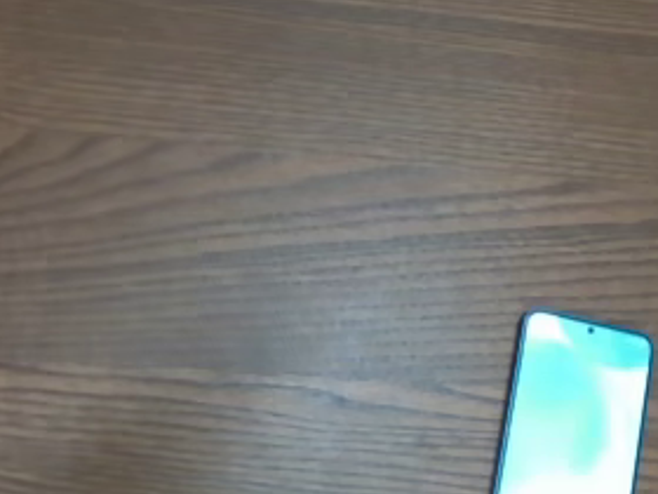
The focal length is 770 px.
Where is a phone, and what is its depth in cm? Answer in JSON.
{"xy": [579, 379], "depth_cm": 40.9}
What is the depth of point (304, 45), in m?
0.42
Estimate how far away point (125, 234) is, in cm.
39.2
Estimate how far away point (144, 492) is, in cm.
37.5
